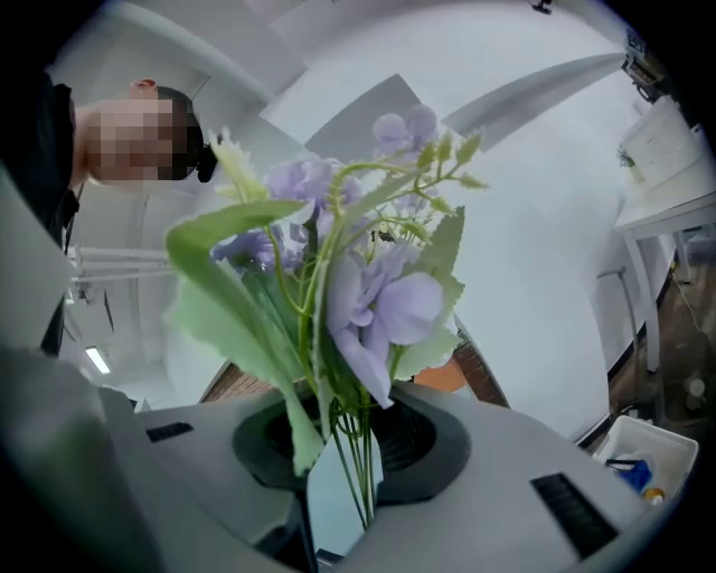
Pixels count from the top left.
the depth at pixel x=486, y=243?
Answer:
402 mm.
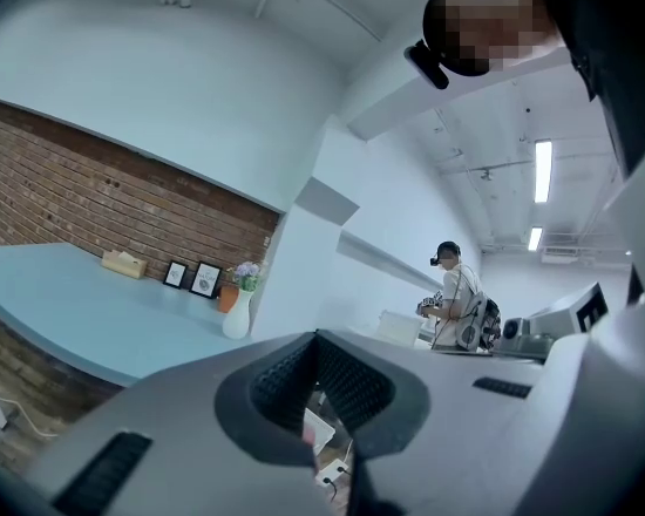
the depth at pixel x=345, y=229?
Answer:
1378 mm.
